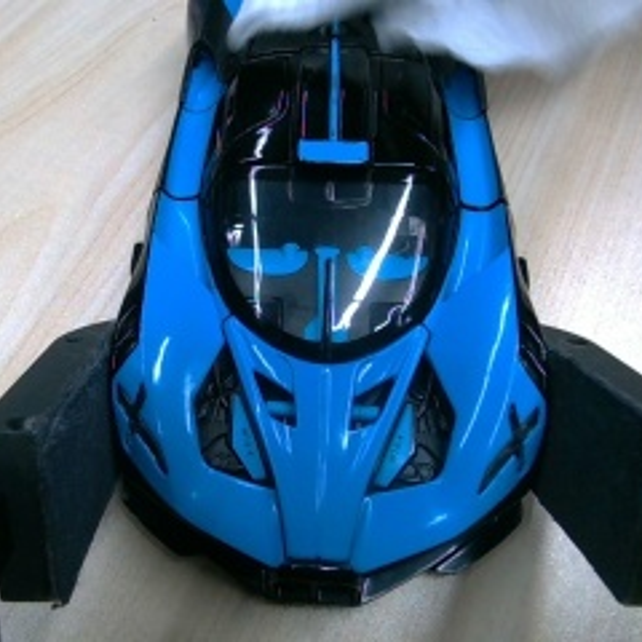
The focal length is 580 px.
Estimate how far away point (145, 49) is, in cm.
16.4
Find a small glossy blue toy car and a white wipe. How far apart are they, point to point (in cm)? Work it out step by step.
Small glossy blue toy car: at (330, 349), depth ≈ 8.0 cm
White wipe: at (506, 33), depth ≈ 9.9 cm
Offset in the image plane ≈ 6.2 cm
Depth offset = 9.9 − 8.0 = 1.9 cm
Straight-line distance = √(offset in the image plane² + depth offset²) = √(6.2² + 1.9²) = 6.5 cm
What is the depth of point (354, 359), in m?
0.08
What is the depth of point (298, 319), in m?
0.08
